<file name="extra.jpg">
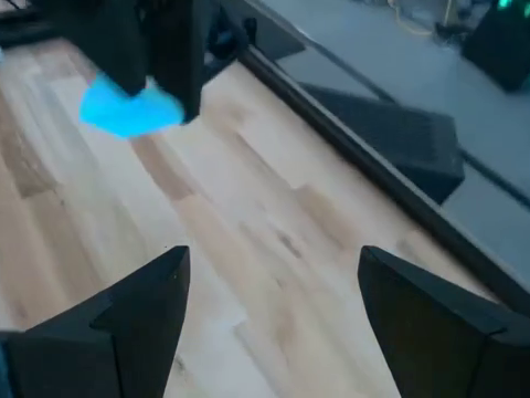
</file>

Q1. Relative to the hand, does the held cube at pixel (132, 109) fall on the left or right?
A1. Left

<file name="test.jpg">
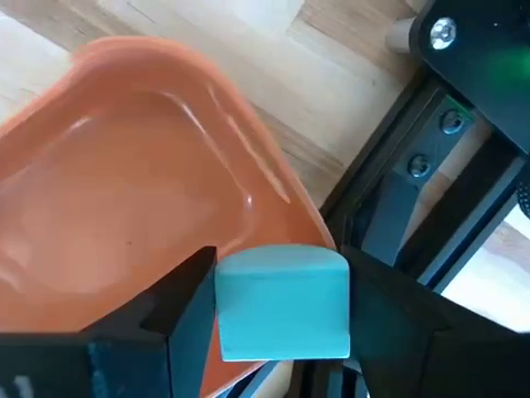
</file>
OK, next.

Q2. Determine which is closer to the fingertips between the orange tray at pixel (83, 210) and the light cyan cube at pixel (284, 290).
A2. The light cyan cube

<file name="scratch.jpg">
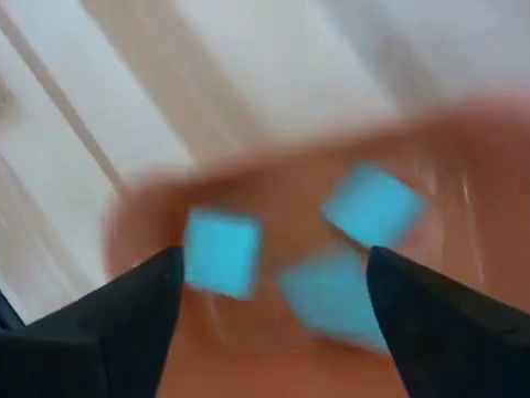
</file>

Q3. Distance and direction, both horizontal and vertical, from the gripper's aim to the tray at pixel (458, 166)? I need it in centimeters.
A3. Right: 8.5 cm / up: 1.6 cm

